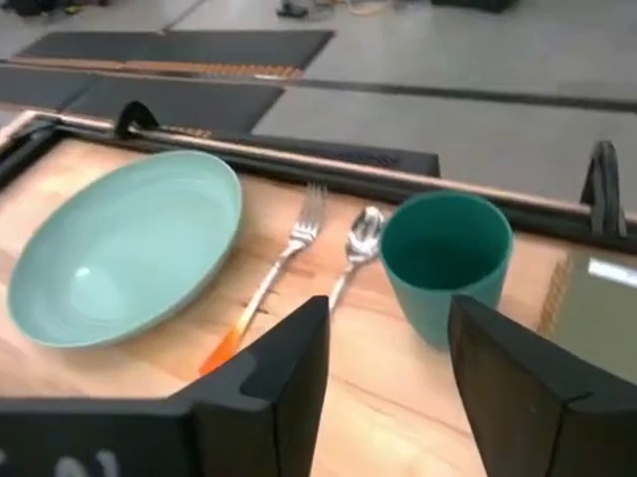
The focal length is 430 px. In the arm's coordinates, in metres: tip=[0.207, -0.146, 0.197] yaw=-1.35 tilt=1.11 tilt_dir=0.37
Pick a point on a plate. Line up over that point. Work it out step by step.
Plate: at (125, 252)
Going straight down, the gripper lands: below the image
Error right in the image ≈ -0.322 m
Error up in the image ≈ 0.242 m
Image right, in the arm's axes = (cos(yaw), sin(yaw)) = (cos(-1.35), sin(-1.35)) = (0.219, -0.976)
Image up, in the arm's axes = (-sin(yaw), cos(yaw)) = (0.976, 0.219)
Move = error right · image right + error up · image up = -0.322 · (0.219, -0.976) + 0.242 · (0.976, 0.219) = (0.166, 0.367) m
New position = tip + move = (0.207, -0.146) + (0.166, 0.367) = (0.373, 0.221) m
Distance to move = √(0.166² + 0.367²) = 0.403 m
Lined up to begin with (within 0.02 m)? 0.403 ≥ 0.02, so no
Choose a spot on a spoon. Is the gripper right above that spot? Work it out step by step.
Spoon: at (366, 227)
Going straight down, the gripper lands: below the image
Error right in the image ≈ -0.048 m
Error up in the image ≈ 0.211 m
Image right, in the arm's axes = (cos(yaw), sin(yaw)) = (cos(-1.35), sin(-1.35)) = (0.219, -0.976)
Image up, in the arm's axes = (-sin(yaw), cos(yaw)) = (0.976, 0.219)
Move = error right · image right + error up · image up = -0.048 · (0.219, -0.976) + 0.211 · (0.976, 0.219) = (0.195, 0.093) m
New position = tip + move = (0.207, -0.146) + (0.195, 0.093) = (0.402, -0.053) m
Distance to move = √(0.195² + 0.093²) = 0.216 m
Lined up (within 0.02 m)? 0.216 ≥ 0.02, so no
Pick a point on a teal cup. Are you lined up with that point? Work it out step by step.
Teal cup: at (446, 239)
Going straight down, the gripper lands: below the image
Error right in the image ≈ 0.018 m
Error up in the image ≈ 0.140 m
Image right, in the arm's axes = (cos(yaw), sin(yaw)) = (cos(-1.35), sin(-1.35)) = (0.219, -0.976)
Image up, in the arm's axes = (-sin(yaw), cos(yaw)) = (0.976, 0.219)
Move = error right · image right + error up · image up = 0.018 · (0.219, -0.976) + 0.140 · (0.976, 0.219) = (0.141, 0.013) m
New position = tip + move = (0.207, -0.146) + (0.141, 0.013) = (0.348, -0.133) m
Distance to move = √(0.141² + 0.013²) = 0.142 m
Lined up (within 0.02 m)? 0.142 ≥ 0.02, so no
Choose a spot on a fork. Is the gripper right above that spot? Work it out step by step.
Fork: at (305, 229)
Going straight down, the gripper lands: below the image
Error right in the image ≈ -0.113 m
Error up in the image ≈ 0.233 m
Image right, in the arm's axes = (cos(yaw), sin(yaw)) = (cos(-1.35), sin(-1.35)) = (0.219, -0.976)
Image up, in the arm's axes = (-sin(yaw), cos(yaw)) = (0.976, 0.219)
Move = error right · image right + error up · image up = -0.113 · (0.219, -0.976) + 0.233 · (0.976, 0.219) = (0.203, 0.161) m
New position = tip + move = (0.207, -0.146) + (0.203, 0.161) = (0.410, 0.015) m
Distance to move = √(0.203² + 0.161²) = 0.259 m
Lined up (within 0.02 m)? 0.259 ≥ 0.02, so no
